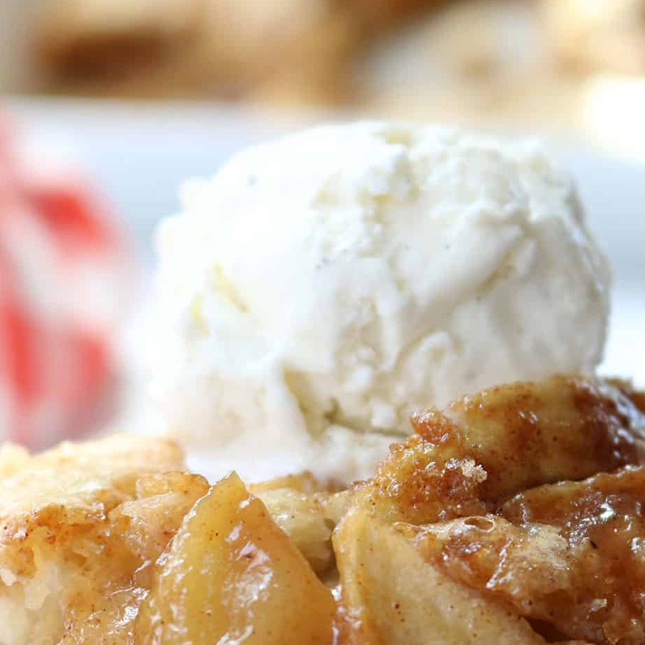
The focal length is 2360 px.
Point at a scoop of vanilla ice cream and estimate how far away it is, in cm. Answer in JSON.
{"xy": [362, 291], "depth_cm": 30.7}
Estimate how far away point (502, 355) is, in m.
0.311
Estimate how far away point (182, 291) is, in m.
0.321
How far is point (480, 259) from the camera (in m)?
0.308
